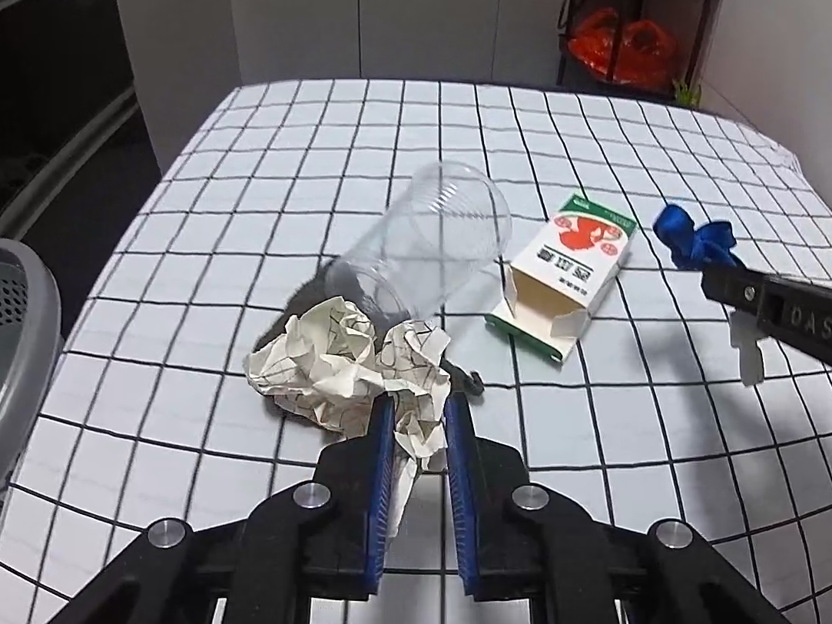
> the white carton, width
In centimeters, please.
Roughly 5.4 cm.
> Give the depth of the orange bag relative to the camera. In centimeters, please.
It's roughly 75.8 cm from the lens.
